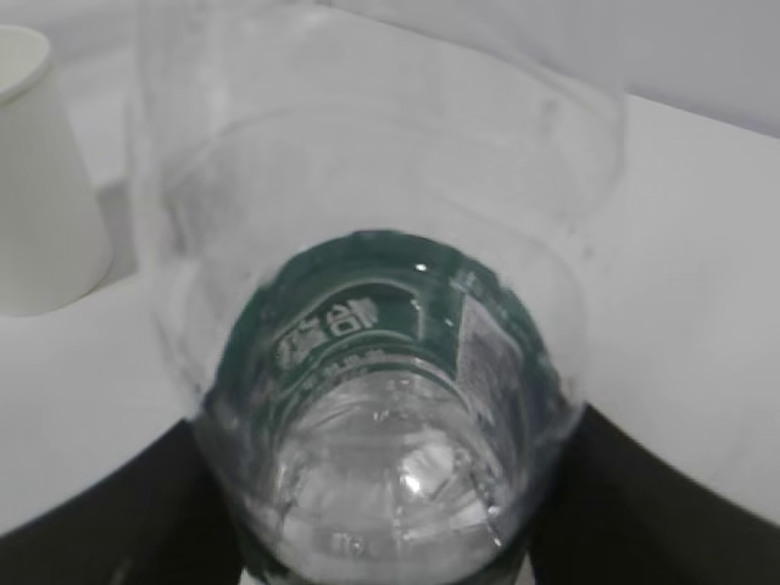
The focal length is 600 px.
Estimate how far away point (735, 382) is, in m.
0.198
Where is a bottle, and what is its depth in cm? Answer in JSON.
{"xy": [369, 177], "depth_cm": 30.1}
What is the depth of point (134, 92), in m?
0.384
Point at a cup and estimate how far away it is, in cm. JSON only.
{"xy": [55, 249], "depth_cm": 22.2}
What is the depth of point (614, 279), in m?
0.237
